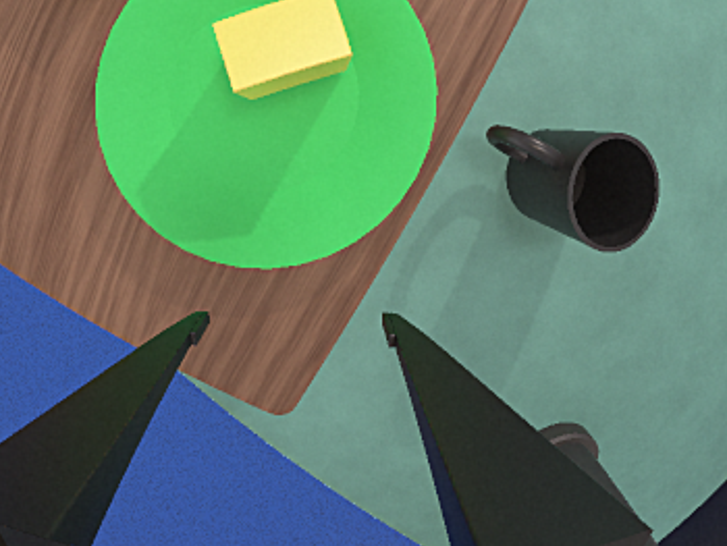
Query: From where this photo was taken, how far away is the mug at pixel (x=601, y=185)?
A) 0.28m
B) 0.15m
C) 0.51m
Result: A
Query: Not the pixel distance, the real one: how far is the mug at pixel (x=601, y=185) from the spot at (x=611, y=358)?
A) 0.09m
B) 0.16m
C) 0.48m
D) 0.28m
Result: B
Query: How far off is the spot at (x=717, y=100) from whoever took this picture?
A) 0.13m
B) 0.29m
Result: B
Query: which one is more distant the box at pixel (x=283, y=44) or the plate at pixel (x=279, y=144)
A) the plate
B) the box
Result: A
